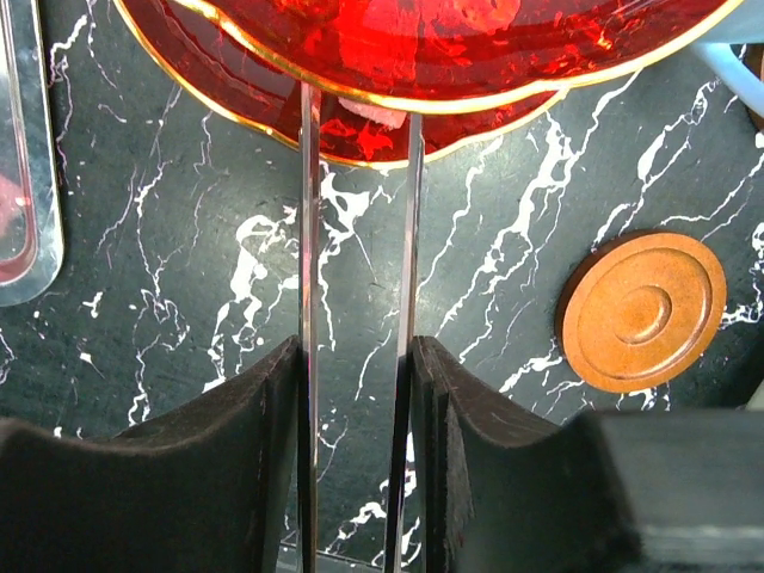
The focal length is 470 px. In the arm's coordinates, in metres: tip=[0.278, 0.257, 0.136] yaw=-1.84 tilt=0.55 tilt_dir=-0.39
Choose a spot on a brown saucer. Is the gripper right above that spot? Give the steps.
Brown saucer: pixel (640, 307)
Going straight down, the gripper lands at: (346, 250)
Error right in the picture ≈ 0.185 m
Error up in the picture ≈ -0.040 m
Picture right, in the arm's axes = (cos(yaw), sin(yaw)) = (cos(-1.84), sin(-1.84)) = (-0.266, -0.964)
Picture up, in the arm's axes = (-sin(yaw), cos(yaw)) = (0.964, -0.266)
Move = error right × picture right + error up × picture up = 0.185 × (-0.266, -0.964) + (-0.040) × (0.964, -0.266) = (-0.088, -0.168) m
Goal = tip + move = (0.278, 0.257) + (-0.088, -0.168) = (0.190, 0.089) m
Length of the move = √((-0.088)² + (-0.168)²) = 0.190 m
Lined up (within 0.02 m)? 0.190 ≥ 0.02, so no
